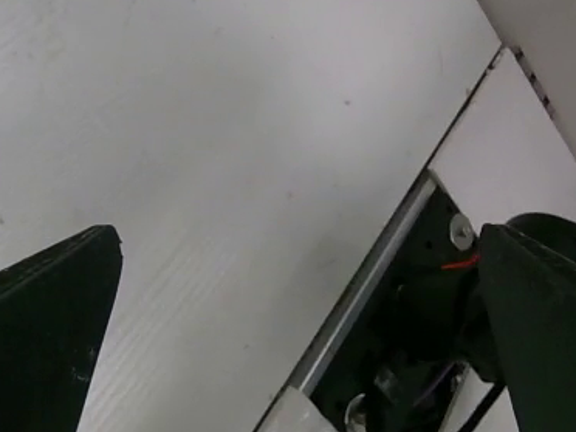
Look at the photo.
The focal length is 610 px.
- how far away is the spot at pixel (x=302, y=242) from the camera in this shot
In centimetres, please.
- Approximately 38.8 cm.
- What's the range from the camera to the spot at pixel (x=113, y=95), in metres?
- 0.320 m or so.
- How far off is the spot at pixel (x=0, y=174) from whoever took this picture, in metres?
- Approximately 0.282 m.
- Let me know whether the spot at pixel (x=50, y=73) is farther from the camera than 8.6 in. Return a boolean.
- True
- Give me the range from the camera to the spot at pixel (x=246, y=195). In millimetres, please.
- The spot at pixel (x=246, y=195) sits about 366 mm away.
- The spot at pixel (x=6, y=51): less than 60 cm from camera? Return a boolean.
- True
